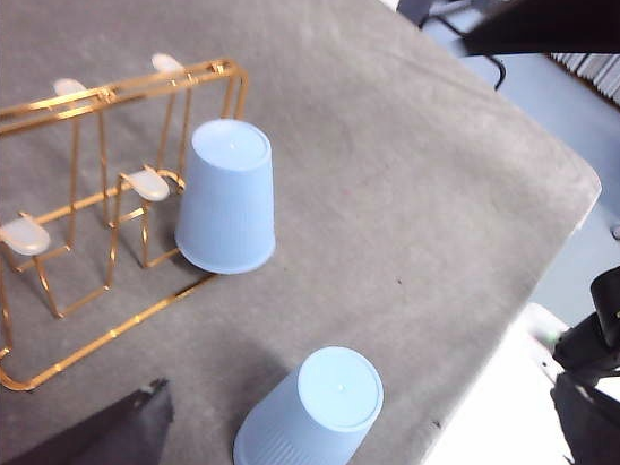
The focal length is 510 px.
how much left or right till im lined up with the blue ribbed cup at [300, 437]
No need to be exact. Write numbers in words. Left four centimetres
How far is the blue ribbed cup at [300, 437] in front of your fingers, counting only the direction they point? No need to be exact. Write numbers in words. Sixteen centimetres
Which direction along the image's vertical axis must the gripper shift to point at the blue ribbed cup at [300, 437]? Down
